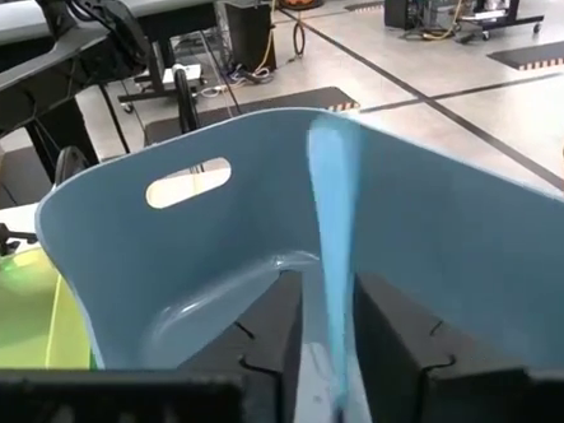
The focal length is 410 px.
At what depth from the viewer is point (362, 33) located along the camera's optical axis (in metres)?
4.006

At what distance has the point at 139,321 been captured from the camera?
10.55 inches

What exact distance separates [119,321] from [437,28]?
13.325 feet

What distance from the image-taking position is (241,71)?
3.353 metres

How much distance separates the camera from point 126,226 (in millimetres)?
255

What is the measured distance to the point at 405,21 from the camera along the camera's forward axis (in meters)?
3.851

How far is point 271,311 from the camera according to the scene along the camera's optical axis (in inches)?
3.07

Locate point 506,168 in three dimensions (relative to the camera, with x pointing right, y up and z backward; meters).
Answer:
(1.023, 0.194, -1.880)

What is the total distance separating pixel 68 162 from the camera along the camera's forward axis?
0.440 m

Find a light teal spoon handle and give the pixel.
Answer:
[331, 242]

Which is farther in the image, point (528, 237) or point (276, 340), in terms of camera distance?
point (528, 237)

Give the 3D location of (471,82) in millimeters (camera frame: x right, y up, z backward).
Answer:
(1263, 860, -2750)

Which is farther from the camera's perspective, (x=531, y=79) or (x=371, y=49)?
(x=371, y=49)

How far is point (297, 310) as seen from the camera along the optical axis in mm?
81

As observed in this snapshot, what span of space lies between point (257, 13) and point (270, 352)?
348.0 centimetres

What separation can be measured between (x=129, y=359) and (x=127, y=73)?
0.313 meters

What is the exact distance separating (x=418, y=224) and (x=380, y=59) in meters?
3.419

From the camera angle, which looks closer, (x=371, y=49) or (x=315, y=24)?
(x=371, y=49)
